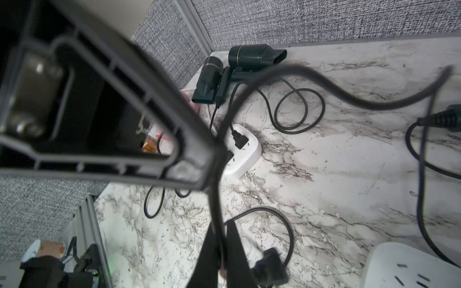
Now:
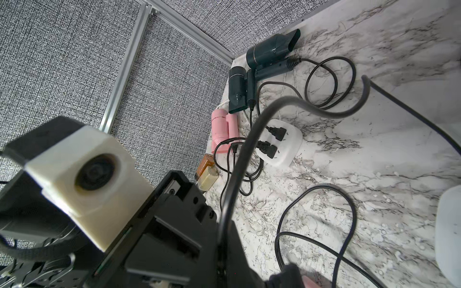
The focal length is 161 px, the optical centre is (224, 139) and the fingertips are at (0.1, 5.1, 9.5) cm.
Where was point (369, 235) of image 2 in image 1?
[300, 271]
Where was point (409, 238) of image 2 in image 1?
[335, 283]
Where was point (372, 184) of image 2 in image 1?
[314, 219]
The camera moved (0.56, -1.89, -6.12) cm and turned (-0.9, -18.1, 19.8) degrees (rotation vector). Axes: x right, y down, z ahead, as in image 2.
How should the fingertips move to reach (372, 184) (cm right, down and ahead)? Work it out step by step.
Same point in image 1: (314, 219)
Lens distortion: small
With the camera's turn undone = (314, 219) rotated by (0.9, 18.1, -19.8) degrees = (429, 184)
Disparity in x = 429 - 372 = 57 px
Pixels from centre = 429 - 224 = 205 px
Depth = (focal length × move right - pixels from centre × move ahead) / disparity = (161 × 0.56 - 205 × (-6.12)) / 57 = (90.16 - (-1254.6)) / 57 = 1344.76 / 57 = 23.6 cm
Right of the camera ≈ 21.7 cm
Down from the camera ≈ 6.1 cm
From the fingertips = (right, down, depth) - fingertips = (21.7, 6.1, 23.6) - (0.1, 5.1, 9.5) = (21.6, 1.0, 14.1) cm
If I closed now, would that point be between the fingertips? no
